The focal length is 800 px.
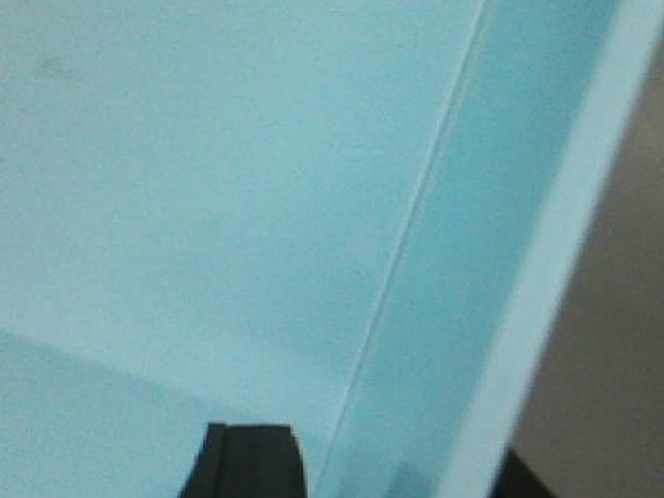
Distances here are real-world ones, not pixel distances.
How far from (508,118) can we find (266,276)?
0.303ft

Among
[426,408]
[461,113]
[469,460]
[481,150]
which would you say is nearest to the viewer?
[469,460]

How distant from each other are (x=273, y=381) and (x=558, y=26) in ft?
0.392

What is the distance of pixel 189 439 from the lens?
0.654 feet

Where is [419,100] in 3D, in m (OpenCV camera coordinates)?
(0.021, -0.036, 0.193)

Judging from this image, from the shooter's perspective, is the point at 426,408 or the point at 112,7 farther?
the point at 112,7

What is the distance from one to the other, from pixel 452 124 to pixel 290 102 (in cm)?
4.0

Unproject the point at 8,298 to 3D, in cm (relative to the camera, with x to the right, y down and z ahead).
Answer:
(-7.7, 1.2, 19.1)

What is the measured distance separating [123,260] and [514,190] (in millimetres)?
122

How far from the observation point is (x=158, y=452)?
0.648ft

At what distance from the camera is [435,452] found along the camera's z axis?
8.6cm

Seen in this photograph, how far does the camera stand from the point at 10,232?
0.633 ft

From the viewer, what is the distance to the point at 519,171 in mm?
105

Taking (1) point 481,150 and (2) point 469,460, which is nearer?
(2) point 469,460

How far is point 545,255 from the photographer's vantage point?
0.265ft

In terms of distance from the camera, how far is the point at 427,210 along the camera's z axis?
0.181 metres

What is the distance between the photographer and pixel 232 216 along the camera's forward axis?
201 millimetres

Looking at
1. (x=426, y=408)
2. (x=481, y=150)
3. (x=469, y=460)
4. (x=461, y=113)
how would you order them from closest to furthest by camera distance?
(x=469, y=460), (x=426, y=408), (x=481, y=150), (x=461, y=113)

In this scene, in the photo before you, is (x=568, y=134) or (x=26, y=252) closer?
(x=568, y=134)

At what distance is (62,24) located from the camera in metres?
0.192

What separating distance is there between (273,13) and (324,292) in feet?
0.228

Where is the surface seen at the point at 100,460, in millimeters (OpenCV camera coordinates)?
(-56, 52, 195)

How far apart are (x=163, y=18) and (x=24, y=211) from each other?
2.26 inches
